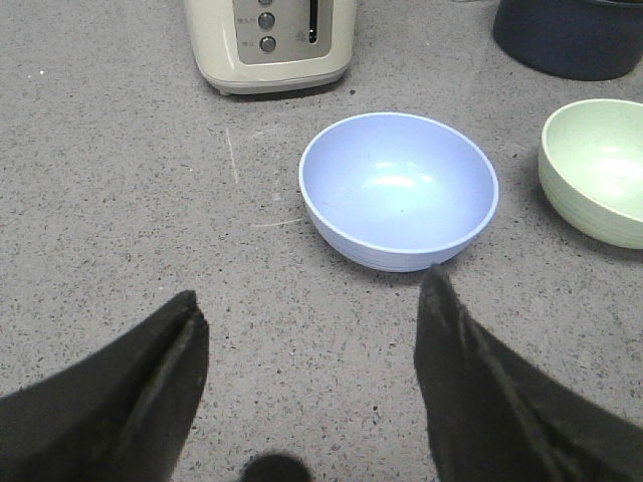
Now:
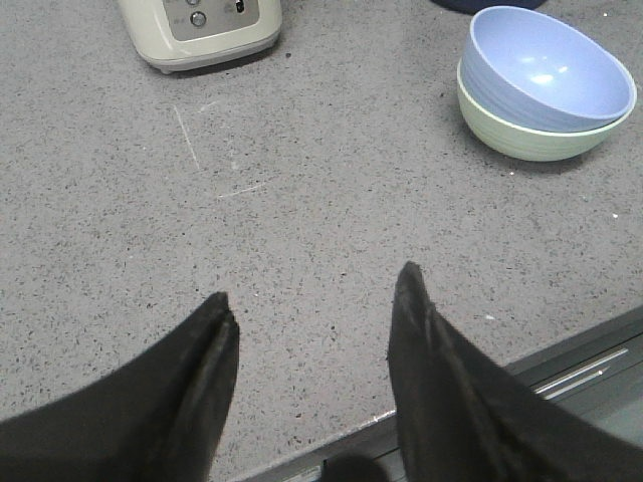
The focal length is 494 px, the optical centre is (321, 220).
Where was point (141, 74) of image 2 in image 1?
[198, 92]
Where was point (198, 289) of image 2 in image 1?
[228, 337]
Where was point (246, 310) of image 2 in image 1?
[279, 371]
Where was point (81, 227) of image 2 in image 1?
[113, 247]
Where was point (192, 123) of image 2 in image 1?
[244, 149]
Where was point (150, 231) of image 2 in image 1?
[185, 262]
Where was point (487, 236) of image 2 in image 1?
[560, 324]
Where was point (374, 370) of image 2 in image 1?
[419, 468]
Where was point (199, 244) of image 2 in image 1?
[236, 284]
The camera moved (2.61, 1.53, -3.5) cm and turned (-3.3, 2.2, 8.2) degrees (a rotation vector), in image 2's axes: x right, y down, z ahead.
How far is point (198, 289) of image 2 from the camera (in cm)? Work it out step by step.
Match in image 1: (228, 337)
Lens distortion: small
Without the rotation = (228, 337) rotated by (3.3, -2.2, -8.2) degrees = (225, 321)
Disparity in y = 321 - 289 = 32 px
Pixels from centre = 321 - 220 = 101 px
Depth = (focal length × move down - pixels from centre × move ahead) / disparity = (494 × 1.53 - 101 × (-3.5)) / 32 = (755.82 - (-353.5)) / 32 = 1109.32 / 32 = 34.7 cm
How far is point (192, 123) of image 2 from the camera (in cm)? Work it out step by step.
Match in image 1: (244, 149)
Lens distortion: small
Without the rotation = (244, 149) rotated by (3.3, -2.2, -8.2) degrees = (212, 132)
Disparity in x = 212 - 192 = 20 px
Pixels from centre = 212 - 321 = -109 px
Depth = (focal length × move right - pixels from centre × move ahead) / disparity = (494 × 2.61 - (-109) × (-3.5)) / 20 = (1289.34 - 381.5) / 20 = 907.84 / 20 = 45.4 cm
